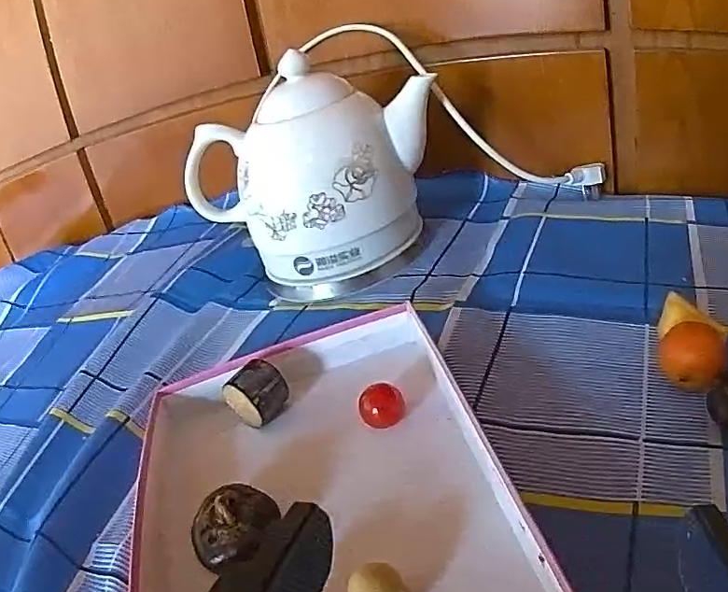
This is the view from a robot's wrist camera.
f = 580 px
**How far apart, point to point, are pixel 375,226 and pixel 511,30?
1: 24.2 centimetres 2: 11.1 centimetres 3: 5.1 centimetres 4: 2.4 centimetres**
1: 24.2 centimetres

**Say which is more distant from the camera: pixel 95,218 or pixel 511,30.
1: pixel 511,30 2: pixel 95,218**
2: pixel 95,218

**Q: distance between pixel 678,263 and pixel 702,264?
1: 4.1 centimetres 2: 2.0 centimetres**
2: 2.0 centimetres

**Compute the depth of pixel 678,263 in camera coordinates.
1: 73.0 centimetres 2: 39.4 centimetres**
2: 39.4 centimetres

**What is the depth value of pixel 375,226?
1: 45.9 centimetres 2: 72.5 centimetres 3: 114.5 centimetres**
1: 45.9 centimetres

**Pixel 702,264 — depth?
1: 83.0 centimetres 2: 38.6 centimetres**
2: 38.6 centimetres

